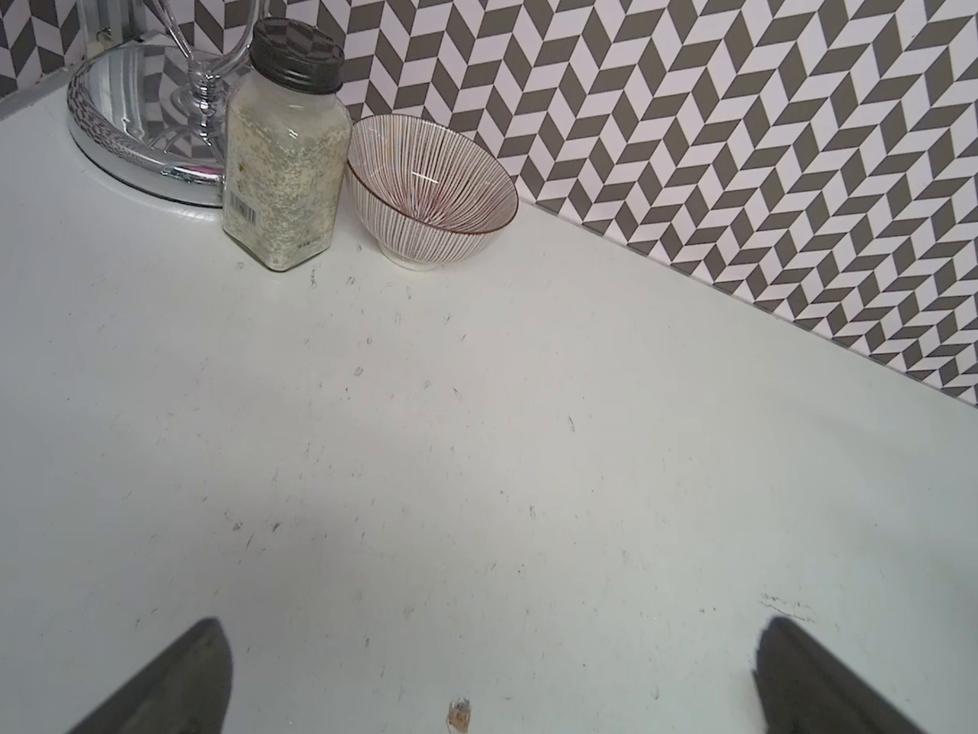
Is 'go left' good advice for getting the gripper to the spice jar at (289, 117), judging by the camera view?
Yes.
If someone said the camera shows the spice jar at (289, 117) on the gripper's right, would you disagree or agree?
Disagree.
